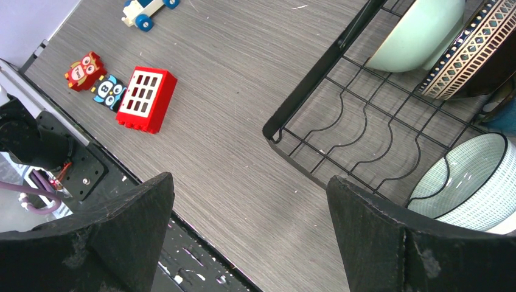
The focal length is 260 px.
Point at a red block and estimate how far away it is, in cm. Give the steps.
Position in the image: (147, 97)
Edge pixels: (135, 129), (157, 69)
Size in the image = √((157 − 135)² + (129 − 69)²) = 64 px
True size ≈ 10.1 cm
Distance = focal length × true size / size in the image = 260 × 10.1 / 64 = 41.0 cm
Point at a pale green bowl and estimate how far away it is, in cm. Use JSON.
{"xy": [421, 36], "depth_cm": 26.1}
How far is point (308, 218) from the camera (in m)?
0.341
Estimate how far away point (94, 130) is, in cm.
45.9
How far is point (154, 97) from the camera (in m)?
0.405
